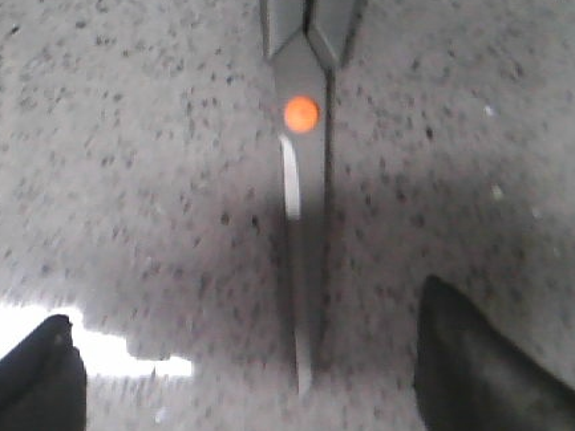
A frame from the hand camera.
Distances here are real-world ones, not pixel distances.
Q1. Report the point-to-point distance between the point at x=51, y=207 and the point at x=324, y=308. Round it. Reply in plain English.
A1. Straight-line distance, the point at x=51, y=207 to the point at x=324, y=308: 9 cm.

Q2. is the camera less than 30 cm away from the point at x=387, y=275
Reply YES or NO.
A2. YES

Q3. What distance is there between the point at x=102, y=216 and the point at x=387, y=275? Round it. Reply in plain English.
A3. The point at x=102, y=216 and the point at x=387, y=275 are 9 cm apart.

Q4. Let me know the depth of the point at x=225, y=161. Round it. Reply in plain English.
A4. The point at x=225, y=161 lies at roughly 19 cm from the camera.

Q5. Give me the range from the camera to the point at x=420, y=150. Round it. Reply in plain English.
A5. By my estimate, the point at x=420, y=150 is 20 cm from the camera.

